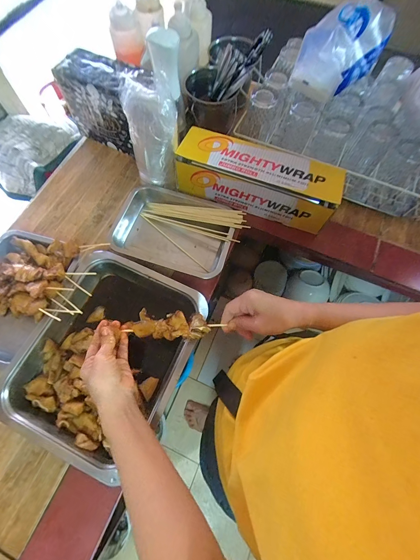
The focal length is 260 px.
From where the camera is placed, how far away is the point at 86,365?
40.2 cm

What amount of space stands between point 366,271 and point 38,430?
2.318 feet

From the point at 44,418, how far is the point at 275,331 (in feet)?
1.373

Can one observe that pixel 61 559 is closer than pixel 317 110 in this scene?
Yes

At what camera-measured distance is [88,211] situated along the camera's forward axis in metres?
0.619

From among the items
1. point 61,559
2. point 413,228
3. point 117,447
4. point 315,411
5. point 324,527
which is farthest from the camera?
point 413,228

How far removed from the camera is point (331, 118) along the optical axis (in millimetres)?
550

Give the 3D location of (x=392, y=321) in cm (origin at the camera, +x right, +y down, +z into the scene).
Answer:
(17.1, 3.8, 25.0)

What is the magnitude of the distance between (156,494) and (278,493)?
0.173 m

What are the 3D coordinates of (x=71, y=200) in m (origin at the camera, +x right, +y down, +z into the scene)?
(-0.343, -0.197, 0.627)

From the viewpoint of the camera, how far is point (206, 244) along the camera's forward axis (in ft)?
2.110

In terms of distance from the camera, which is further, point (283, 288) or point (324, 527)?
point (283, 288)

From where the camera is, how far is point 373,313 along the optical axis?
38.2 cm

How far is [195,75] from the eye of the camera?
627 mm

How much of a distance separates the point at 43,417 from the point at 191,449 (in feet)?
2.940

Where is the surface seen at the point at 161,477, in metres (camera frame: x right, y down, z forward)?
(-0.059, 0.236, 0.320)

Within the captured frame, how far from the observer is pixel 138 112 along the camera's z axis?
1.514 feet

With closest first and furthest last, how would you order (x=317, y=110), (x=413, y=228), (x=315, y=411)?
(x=315, y=411), (x=317, y=110), (x=413, y=228)

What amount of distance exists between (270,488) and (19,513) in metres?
0.462

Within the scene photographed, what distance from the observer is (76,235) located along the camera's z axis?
596 millimetres

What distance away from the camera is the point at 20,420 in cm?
42.0

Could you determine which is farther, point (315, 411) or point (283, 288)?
point (283, 288)

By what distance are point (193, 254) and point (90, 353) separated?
296 millimetres
